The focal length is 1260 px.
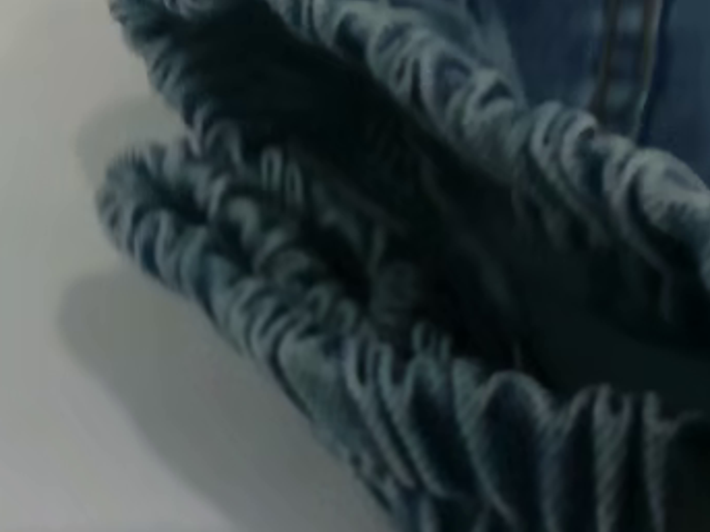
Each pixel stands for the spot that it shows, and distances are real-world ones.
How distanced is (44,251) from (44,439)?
42 millimetres

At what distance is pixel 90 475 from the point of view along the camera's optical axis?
0.25 metres

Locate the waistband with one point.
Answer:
(481, 245)

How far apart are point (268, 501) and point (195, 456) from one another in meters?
0.02

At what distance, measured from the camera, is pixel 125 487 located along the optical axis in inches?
10.04

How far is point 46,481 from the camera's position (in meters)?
0.25

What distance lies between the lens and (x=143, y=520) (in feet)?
0.83

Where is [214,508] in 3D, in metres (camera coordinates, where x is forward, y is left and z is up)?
(0.257, 0.028, -0.049)

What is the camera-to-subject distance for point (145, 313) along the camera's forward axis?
0.27 meters

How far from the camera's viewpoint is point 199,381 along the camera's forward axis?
0.874ft

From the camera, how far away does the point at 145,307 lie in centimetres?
27.0

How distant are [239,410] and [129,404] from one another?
0.02m

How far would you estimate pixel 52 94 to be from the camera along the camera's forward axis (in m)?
0.29

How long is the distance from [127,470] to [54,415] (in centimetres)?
1.9

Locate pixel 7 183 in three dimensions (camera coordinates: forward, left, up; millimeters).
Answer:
(278, 77, 18)
